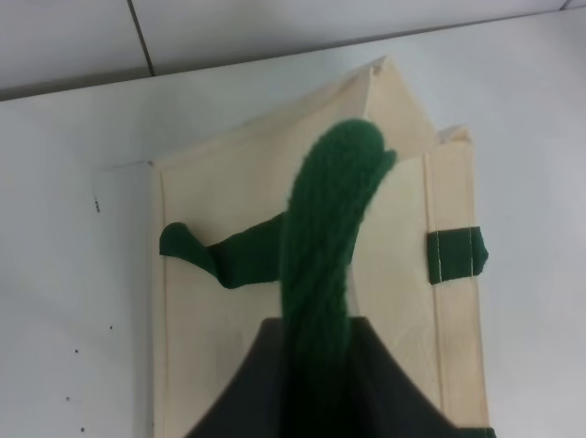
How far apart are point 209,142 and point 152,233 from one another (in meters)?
0.09

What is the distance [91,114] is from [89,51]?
61mm

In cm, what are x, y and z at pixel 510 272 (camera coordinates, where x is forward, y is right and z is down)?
(50.6, 19.1, 4.7)

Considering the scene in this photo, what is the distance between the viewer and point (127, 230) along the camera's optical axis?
0.50 meters

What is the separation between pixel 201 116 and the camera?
0.53m

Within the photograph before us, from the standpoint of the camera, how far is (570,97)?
55.5 centimetres

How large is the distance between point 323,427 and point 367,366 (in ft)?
0.05

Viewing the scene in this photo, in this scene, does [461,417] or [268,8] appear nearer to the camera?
[461,417]

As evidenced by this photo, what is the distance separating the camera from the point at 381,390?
0.08 m

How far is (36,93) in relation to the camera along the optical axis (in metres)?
0.57

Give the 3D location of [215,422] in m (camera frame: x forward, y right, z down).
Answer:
(0.072, -0.010, 0.025)

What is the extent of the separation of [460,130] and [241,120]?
20.3 cm

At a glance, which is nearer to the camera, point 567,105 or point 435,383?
point 435,383

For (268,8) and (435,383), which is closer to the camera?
(435,383)

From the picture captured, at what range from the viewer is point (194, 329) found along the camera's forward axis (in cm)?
45.8

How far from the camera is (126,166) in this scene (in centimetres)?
51.7

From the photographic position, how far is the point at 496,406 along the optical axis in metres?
0.47

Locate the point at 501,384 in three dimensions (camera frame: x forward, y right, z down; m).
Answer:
(0.481, 0.172, 0.137)

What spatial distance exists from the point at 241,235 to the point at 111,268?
0.444 feet

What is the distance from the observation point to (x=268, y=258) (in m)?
0.41

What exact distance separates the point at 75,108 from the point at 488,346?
1.385 feet
